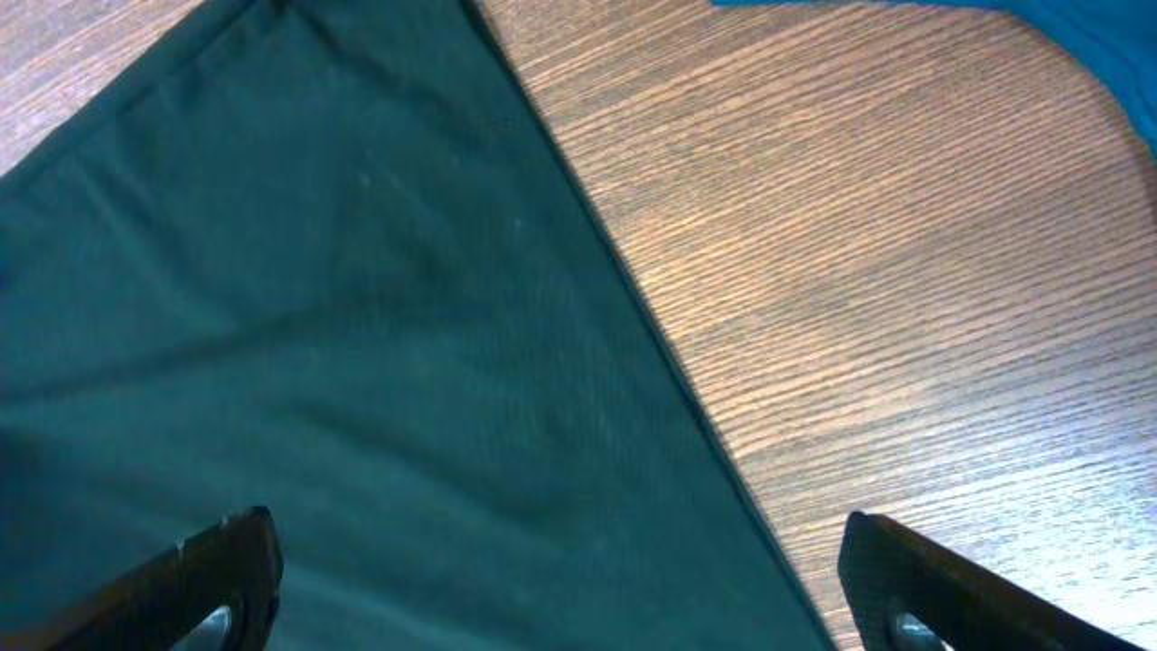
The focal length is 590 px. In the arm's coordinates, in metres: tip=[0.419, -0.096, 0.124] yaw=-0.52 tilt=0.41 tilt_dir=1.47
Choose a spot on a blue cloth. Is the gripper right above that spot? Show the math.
Blue cloth: pixel (1103, 44)
Where the gripper would land: (635, 394)
Error right in the image ≈ 0.146 m
Error up in the image ≈ 0.117 m
Image right, in the arm's axes = (cos(yaw), sin(yaw)) = (cos(-0.52), sin(-0.52)) = (0.868, -0.497)
Image up, in the arm's axes = (-sin(yaw), cos(yaw)) = (0.497, 0.868)
Move = error right × image right + error up × image up = 0.146 × (0.868, -0.497) + 0.117 × (0.497, 0.868) = (0.185, 0.029) m
Target = tip + move = (0.419, -0.096) + (0.185, 0.029) = (0.604, -0.067) m
Distance to move = √(0.185² + 0.029²) = 0.187 m
Lined up (within 0.02 m)? 0.187 ≥ 0.02, so no
